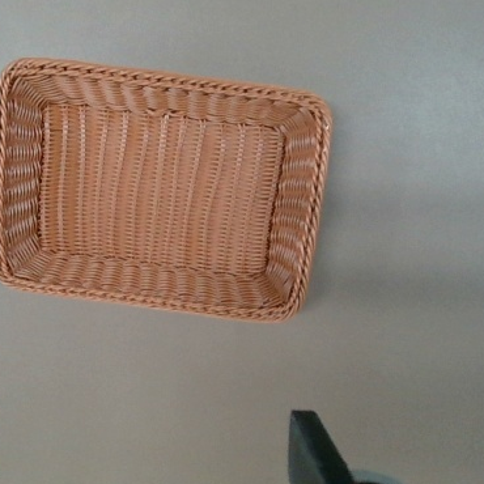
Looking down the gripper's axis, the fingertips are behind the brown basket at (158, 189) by 43.1 cm.
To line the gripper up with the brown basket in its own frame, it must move 9.1 cm up.
